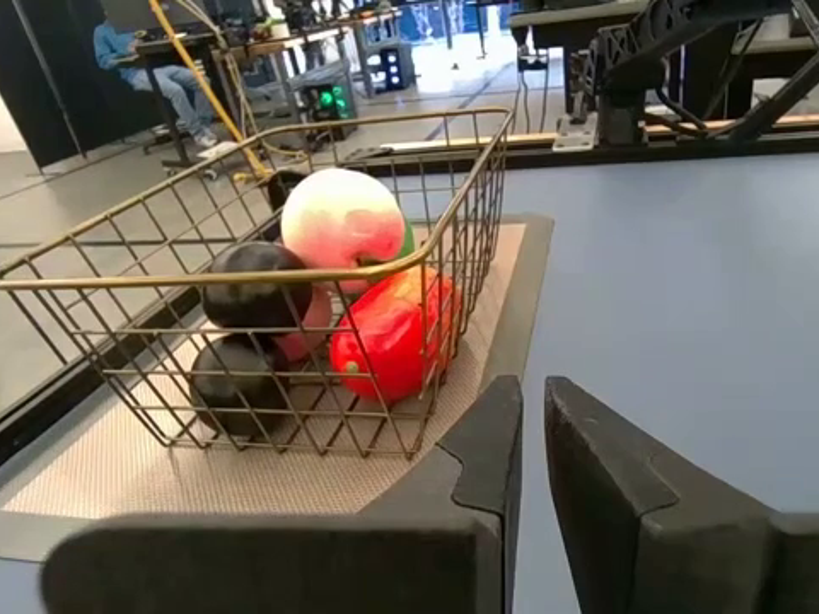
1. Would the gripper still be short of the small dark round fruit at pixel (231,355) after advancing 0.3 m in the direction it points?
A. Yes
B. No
B.
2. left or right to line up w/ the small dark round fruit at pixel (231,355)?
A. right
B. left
B.
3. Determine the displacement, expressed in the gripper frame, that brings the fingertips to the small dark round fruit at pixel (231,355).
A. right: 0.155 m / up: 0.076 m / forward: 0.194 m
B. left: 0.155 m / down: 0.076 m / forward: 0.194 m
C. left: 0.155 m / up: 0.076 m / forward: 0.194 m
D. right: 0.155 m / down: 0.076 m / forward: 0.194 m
B.
